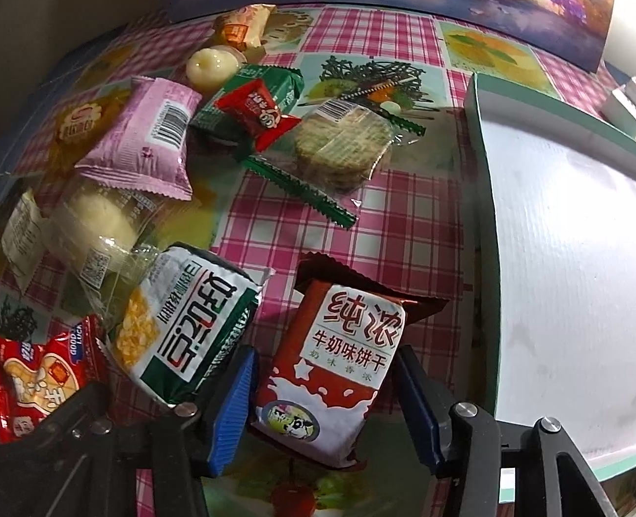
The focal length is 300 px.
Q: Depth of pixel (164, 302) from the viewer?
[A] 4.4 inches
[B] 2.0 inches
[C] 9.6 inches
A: [A]
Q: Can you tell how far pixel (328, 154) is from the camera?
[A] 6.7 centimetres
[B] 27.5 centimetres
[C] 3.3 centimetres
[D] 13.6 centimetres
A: [D]
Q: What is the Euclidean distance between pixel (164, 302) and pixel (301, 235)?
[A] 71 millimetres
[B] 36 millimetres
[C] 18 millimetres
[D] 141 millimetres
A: [A]
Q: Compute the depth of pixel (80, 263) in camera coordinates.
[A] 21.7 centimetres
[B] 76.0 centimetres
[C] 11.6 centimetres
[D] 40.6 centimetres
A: [C]
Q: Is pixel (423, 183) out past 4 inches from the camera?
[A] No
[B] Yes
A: [B]
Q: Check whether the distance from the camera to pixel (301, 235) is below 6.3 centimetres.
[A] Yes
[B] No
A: [B]
